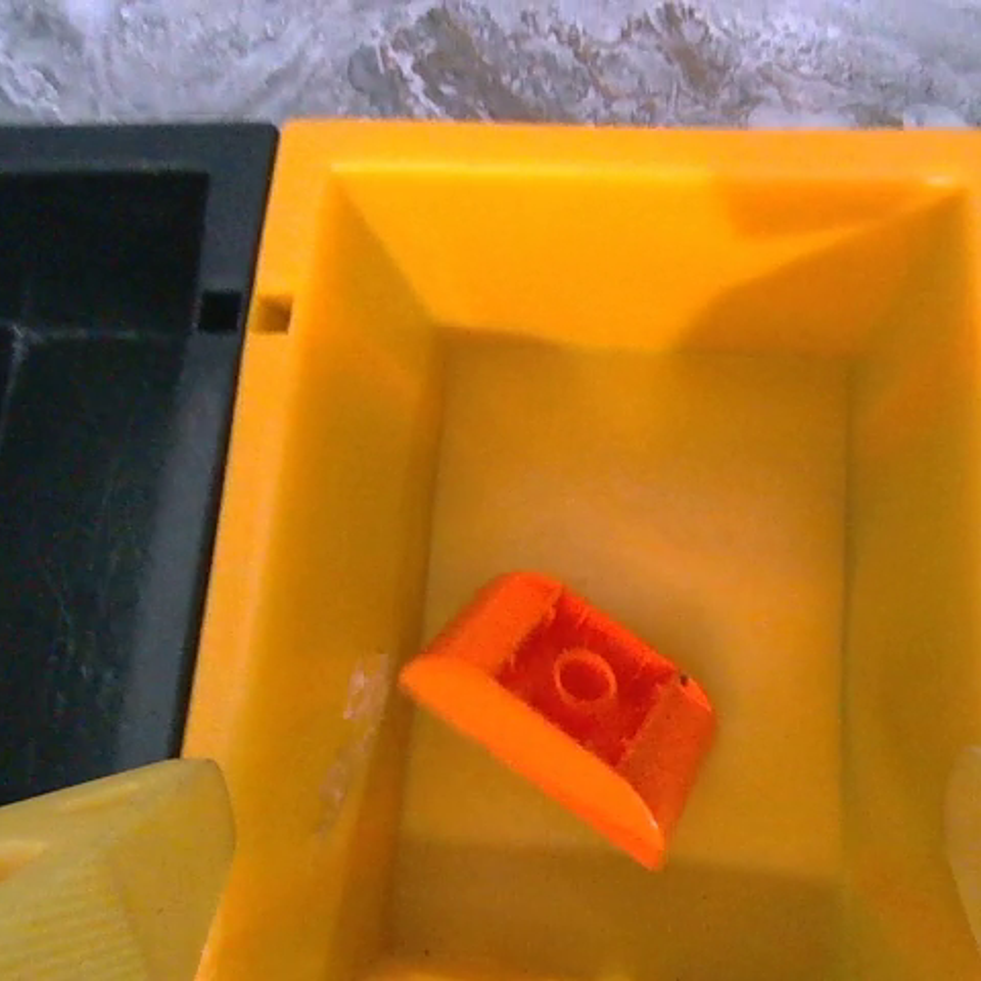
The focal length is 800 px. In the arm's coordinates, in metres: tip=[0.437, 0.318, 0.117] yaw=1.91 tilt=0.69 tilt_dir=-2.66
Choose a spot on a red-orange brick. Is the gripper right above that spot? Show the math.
Red-orange brick: at (567, 706)
Spot straight below the gripper: (620, 756)
Gap right in the picture ≈ -0.010 m
Gap up in the picture ≈ 0.009 m
Picture right, in the arm's axes = (cos(yaw), sin(yaw)) = (cos(1.91), sin(1.91)) = (-0.333, 0.943)
Picture up, in the arm's axes = (-sin(yaw), cos(yaw)) = (-0.943, -0.333)
Move = gap right * picture right + gap up * picture up = -0.010 * (-0.333, 0.943) + 0.009 * (-0.943, -0.333) = (-0.005, -0.012) m
Target = tip + move = (0.437, 0.318) + (-0.005, -0.012) = (0.432, 0.306) m
Distance to move = sqrt((-0.005)^2 + (-0.012)^2) = 0.013 m
Lined up (within 0.02 m)? 0.013 < 0.02, so yes
